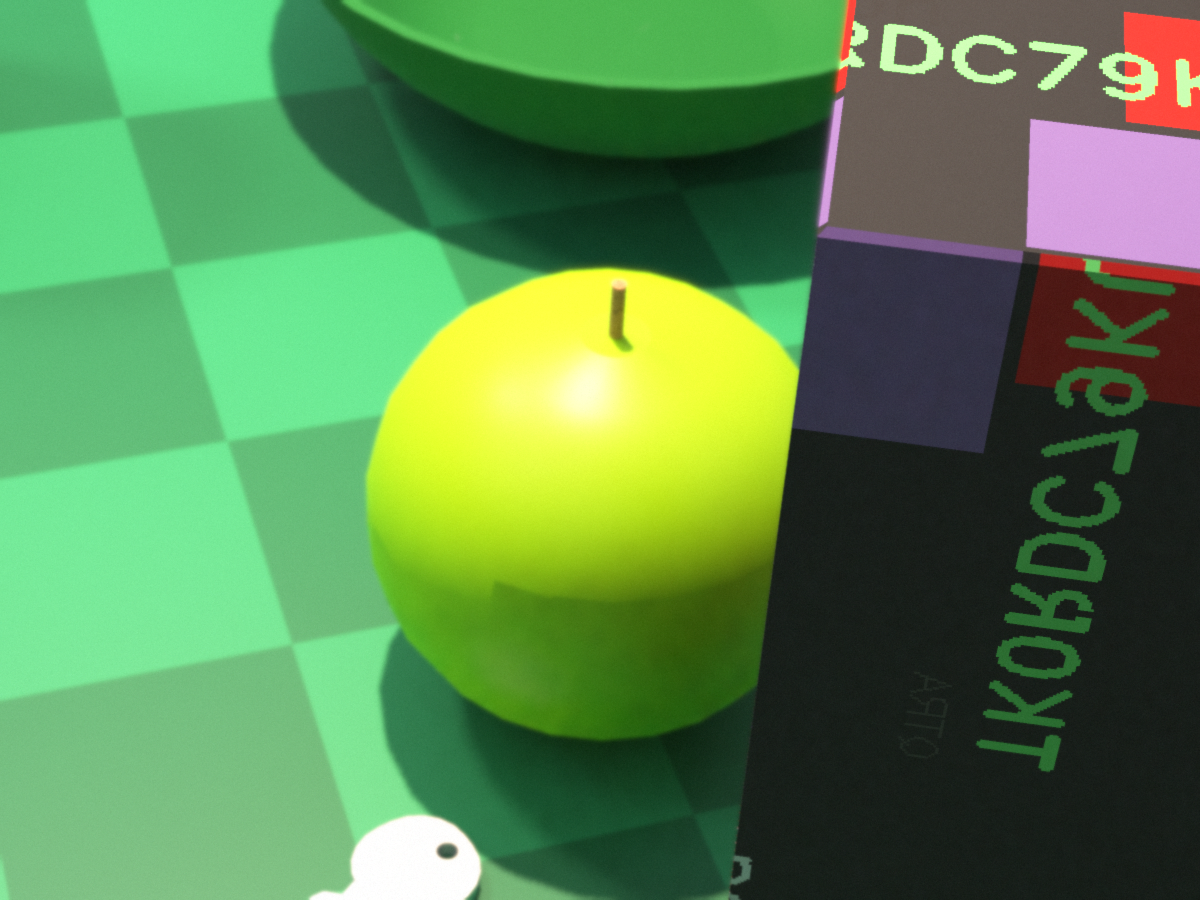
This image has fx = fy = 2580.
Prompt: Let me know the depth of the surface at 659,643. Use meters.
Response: 0.397

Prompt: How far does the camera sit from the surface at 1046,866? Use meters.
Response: 0.298

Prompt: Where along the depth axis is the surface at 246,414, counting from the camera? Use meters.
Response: 0.495

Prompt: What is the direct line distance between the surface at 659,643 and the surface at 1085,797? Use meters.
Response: 0.117

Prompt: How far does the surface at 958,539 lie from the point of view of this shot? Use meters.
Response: 0.266

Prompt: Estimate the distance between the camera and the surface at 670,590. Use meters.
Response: 0.393

